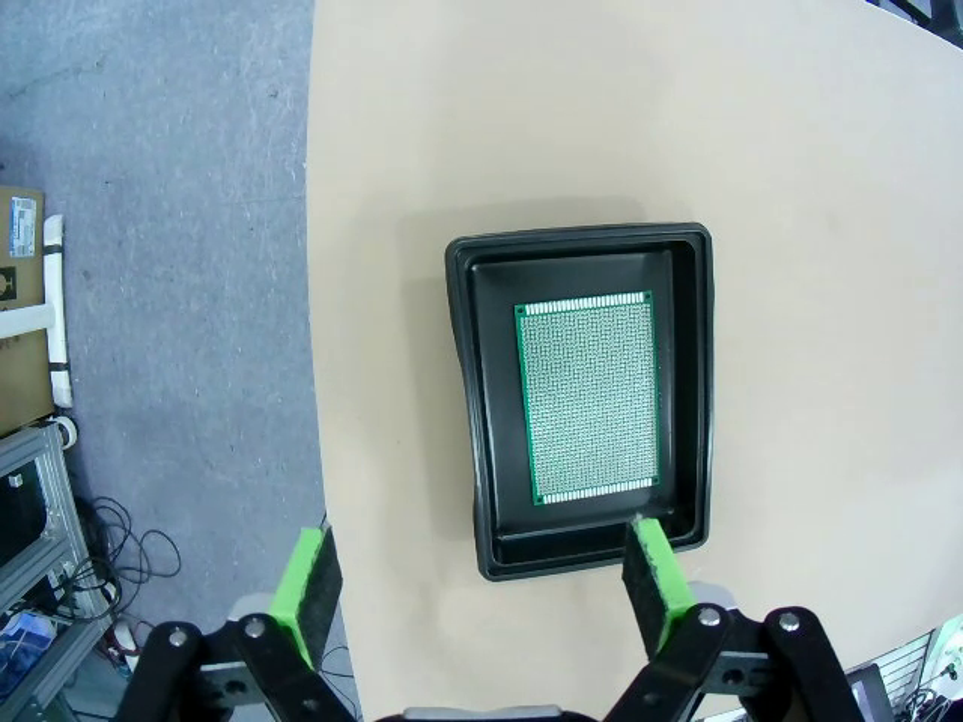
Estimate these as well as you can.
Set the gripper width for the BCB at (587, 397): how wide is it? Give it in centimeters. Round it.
8 cm
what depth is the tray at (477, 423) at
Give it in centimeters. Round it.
27 cm
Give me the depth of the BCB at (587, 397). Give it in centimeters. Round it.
31 cm
